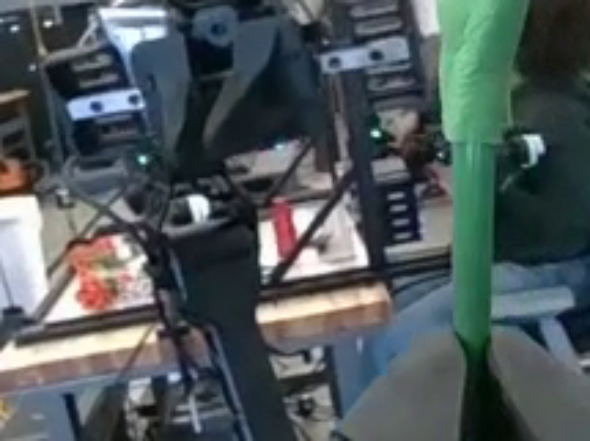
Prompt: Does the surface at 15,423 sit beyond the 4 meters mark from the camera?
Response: Nope

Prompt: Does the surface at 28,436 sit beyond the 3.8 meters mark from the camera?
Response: Nope

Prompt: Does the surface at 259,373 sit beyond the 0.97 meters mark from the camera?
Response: Nope

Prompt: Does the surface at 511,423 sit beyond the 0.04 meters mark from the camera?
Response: Yep

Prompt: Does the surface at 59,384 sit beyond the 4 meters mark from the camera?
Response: Nope

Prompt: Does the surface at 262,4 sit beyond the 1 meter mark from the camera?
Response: Nope

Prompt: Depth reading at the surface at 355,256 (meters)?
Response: Approx. 2.02 meters

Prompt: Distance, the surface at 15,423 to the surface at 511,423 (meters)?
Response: Approx. 2.51 meters

